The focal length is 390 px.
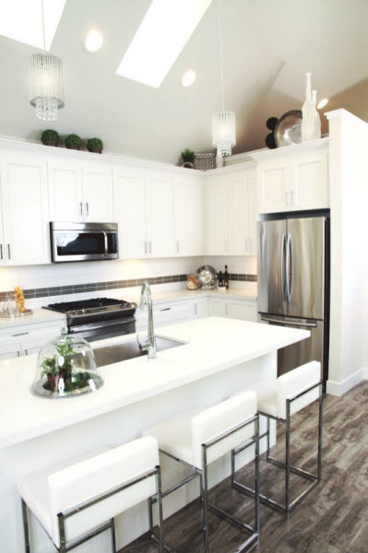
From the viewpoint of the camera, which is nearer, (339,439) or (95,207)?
(339,439)

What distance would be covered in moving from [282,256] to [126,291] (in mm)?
2026

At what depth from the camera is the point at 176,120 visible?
183 inches

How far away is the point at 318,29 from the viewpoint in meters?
3.97

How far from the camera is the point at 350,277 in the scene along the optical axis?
375cm

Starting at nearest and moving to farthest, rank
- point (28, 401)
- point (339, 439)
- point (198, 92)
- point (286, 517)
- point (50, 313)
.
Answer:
point (28, 401), point (286, 517), point (339, 439), point (50, 313), point (198, 92)

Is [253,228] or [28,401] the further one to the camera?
[253,228]

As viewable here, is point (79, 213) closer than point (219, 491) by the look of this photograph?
No

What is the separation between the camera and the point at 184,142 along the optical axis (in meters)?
5.06

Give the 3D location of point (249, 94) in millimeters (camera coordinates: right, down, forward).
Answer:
(786, -2186, 4621)

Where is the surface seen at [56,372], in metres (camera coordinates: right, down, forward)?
(-0.54, 0.41, 1.63)

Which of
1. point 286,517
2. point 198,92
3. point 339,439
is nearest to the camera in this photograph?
point 286,517

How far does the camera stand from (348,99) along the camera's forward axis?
454 centimetres

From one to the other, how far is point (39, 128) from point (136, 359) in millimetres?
2902

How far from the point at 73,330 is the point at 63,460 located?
6.57 feet

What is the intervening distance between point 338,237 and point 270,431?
1884mm

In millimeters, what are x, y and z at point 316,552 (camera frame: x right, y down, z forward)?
(649, 1349, 1881)

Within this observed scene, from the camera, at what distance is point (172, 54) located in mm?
3994

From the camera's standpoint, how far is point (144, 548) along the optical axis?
1.91 meters

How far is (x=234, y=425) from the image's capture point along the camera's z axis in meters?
1.74

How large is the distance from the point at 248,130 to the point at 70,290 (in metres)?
3.08

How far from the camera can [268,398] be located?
226cm

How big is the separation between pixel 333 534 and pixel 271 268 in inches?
98.2
